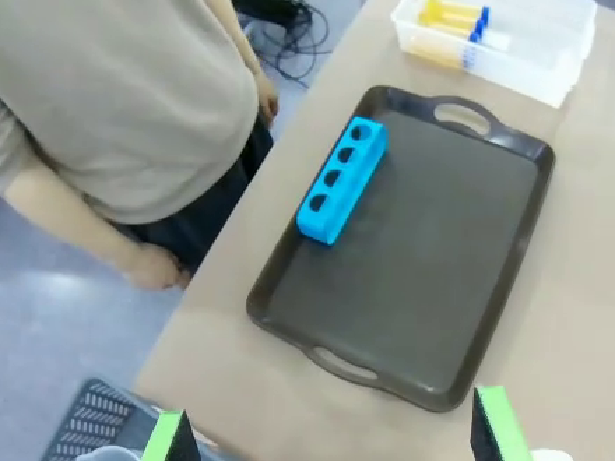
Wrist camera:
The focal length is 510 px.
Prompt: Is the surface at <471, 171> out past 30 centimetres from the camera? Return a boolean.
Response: True

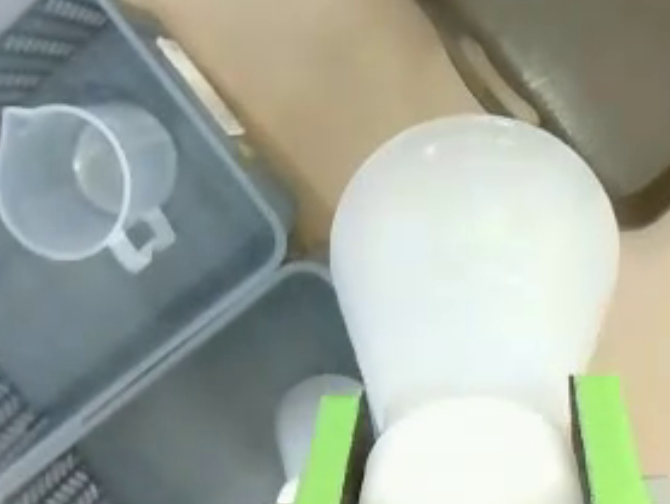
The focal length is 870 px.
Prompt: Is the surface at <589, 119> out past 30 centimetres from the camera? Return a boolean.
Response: True

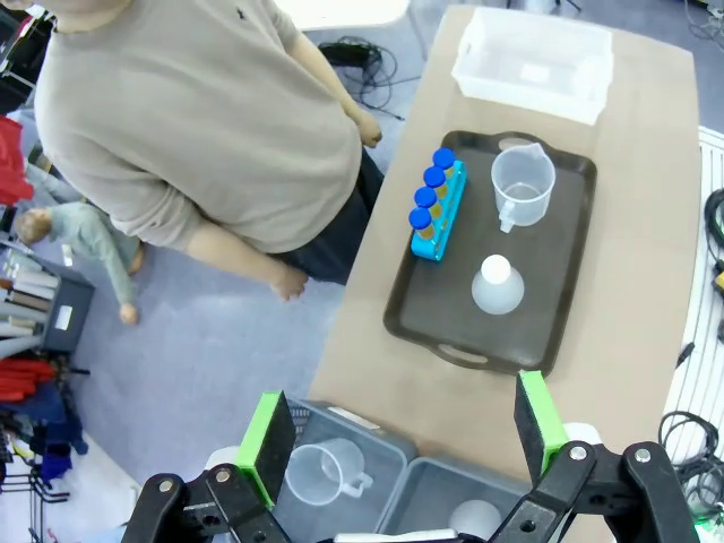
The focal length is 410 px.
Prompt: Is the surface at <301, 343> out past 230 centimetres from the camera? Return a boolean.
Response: False

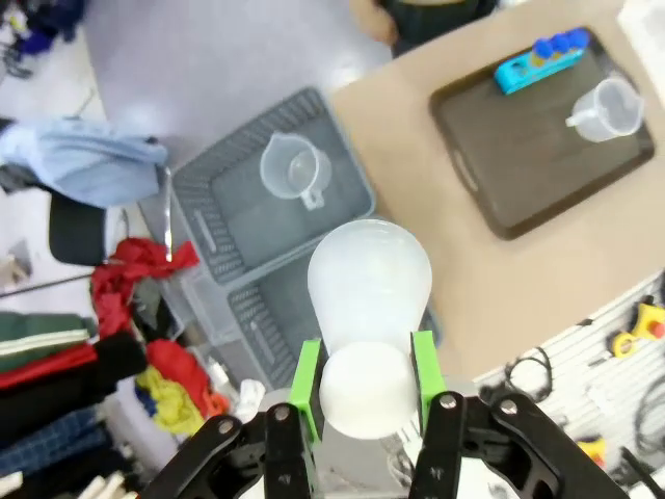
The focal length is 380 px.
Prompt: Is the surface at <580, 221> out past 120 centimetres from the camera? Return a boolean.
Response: False

